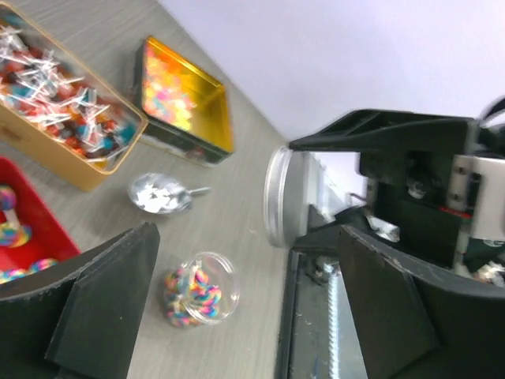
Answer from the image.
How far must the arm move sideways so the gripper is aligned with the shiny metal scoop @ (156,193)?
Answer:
11.8 centimeters to the left, roughly.
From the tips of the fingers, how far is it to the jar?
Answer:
Something like 25.1 centimeters.
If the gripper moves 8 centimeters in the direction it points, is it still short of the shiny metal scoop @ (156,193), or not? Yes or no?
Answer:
Yes
